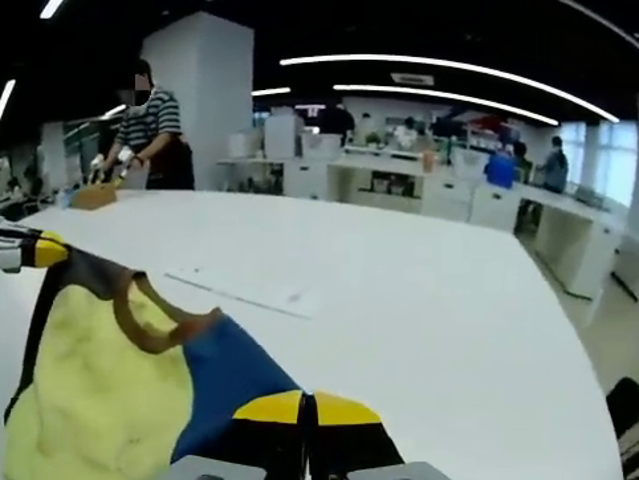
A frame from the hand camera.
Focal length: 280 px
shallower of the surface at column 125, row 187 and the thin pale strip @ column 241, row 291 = thin pale strip @ column 241, row 291
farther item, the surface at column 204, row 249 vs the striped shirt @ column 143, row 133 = striped shirt @ column 143, row 133
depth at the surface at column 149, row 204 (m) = 0.913
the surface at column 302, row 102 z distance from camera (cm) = 490.5
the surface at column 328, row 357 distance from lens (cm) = 29.0
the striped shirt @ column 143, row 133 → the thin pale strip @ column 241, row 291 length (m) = 1.467
